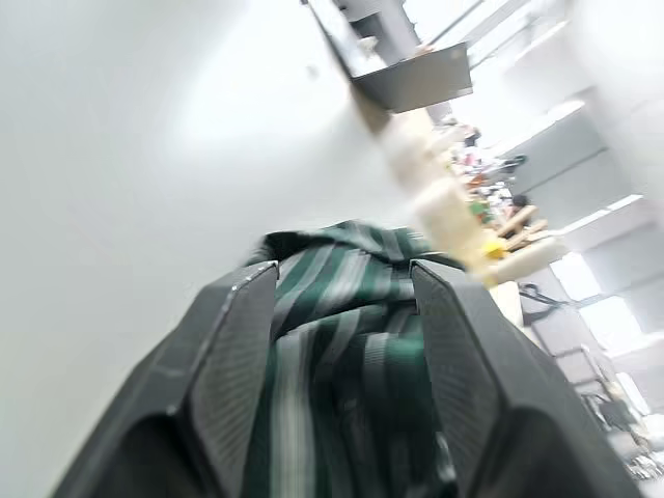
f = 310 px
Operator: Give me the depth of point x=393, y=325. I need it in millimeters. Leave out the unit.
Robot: 189
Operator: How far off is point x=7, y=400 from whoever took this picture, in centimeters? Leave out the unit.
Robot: 8.4
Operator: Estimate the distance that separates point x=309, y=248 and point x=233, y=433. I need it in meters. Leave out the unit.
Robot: 0.156
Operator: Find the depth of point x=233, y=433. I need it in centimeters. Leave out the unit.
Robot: 6.6
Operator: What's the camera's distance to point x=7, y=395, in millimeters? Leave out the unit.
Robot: 85
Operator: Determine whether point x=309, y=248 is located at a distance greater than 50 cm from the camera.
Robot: nope
